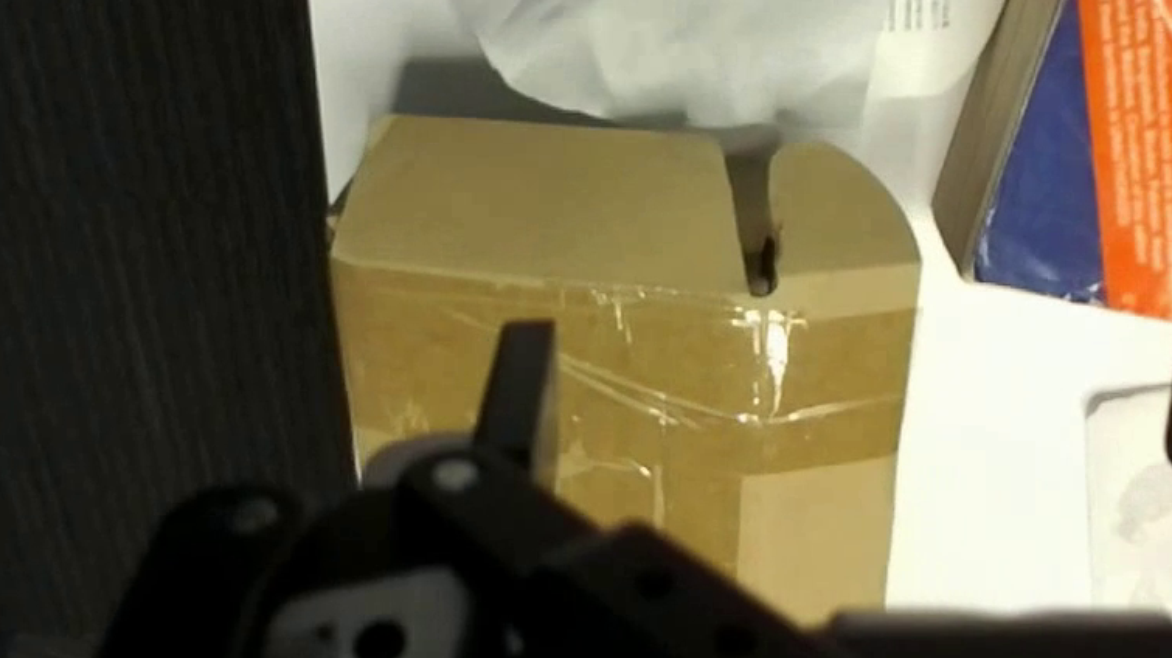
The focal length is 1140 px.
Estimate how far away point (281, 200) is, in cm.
128.2
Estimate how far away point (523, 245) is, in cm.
29.1
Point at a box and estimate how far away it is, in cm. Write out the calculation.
Location: (638, 370)
Edges: (337, 331), (903, 393)
Size in the image = √((903 - 337)² + (393 - 331)²) = 569 px
Actual size ≈ 15.6 cm
Depth = focal length · actual size / size in the image = 1140 · 15.6 / 569 = 31.3 cm
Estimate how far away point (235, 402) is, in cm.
141.8
